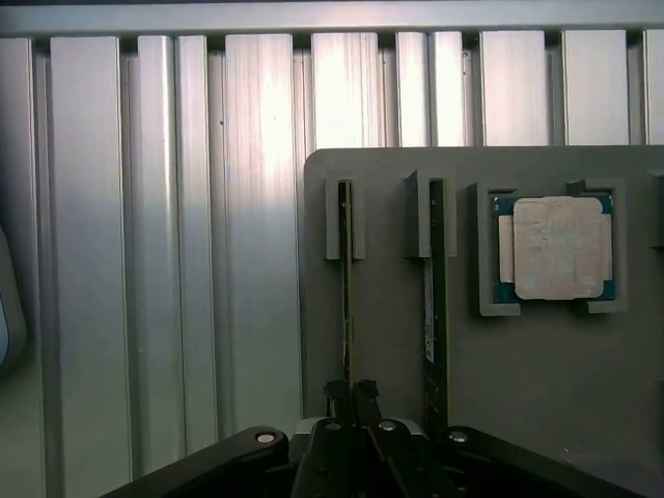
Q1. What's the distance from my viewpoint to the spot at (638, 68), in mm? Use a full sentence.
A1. Looking through the camera, the spot at (638, 68) is about 196 millimeters away.

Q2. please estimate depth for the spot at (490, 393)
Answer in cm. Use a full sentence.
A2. Relative to the camera, the spot at (490, 393) sits at a depth of 18.2 centimeters.

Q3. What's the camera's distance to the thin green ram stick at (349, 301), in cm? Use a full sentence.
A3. Measured from the camera, the thin green ram stick at (349, 301) is 17.2 centimeters away.

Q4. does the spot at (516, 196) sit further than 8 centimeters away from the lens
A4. Yes

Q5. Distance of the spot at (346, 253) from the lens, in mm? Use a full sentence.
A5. From the viewpoint of this photo, the spot at (346, 253) is 161 millimeters away.

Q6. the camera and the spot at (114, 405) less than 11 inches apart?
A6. Yes

